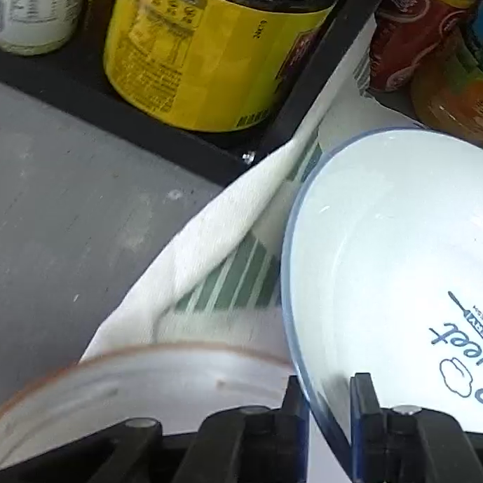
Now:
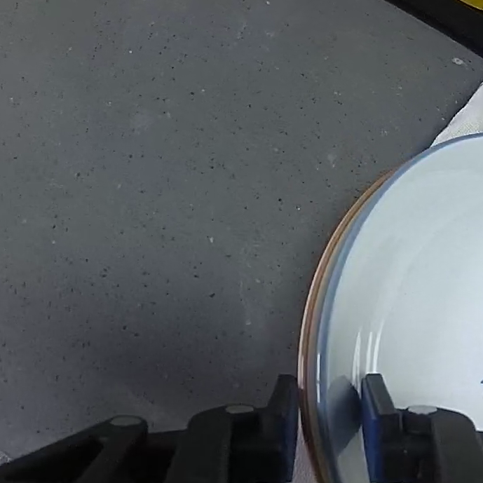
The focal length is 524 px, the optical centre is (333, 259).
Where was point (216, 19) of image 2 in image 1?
out of view
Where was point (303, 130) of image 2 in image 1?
out of view
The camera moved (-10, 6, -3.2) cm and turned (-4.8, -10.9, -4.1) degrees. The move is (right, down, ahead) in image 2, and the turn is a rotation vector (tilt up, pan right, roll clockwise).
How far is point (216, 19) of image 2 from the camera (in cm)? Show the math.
In image 1: out of view, so can't triangulate
Estimated depth ≈ 23.9 cm
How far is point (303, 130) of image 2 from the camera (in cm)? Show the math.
In image 1: out of view, so can't triangulate
Estimated depth ≈ 23.0 cm
